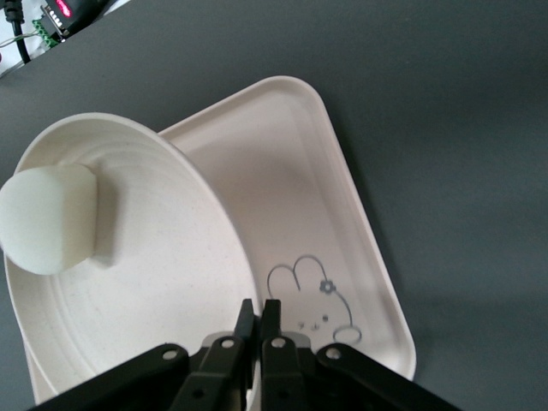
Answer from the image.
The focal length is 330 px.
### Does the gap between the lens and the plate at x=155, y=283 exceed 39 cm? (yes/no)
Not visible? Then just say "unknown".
No.

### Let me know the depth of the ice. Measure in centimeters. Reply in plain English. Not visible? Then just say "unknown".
unknown

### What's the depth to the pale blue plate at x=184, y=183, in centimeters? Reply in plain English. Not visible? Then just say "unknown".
unknown

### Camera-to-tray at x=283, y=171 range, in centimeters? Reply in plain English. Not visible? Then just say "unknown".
Maybe 23.1 cm.

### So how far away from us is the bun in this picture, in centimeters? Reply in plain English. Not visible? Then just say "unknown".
It's 18.0 cm away.

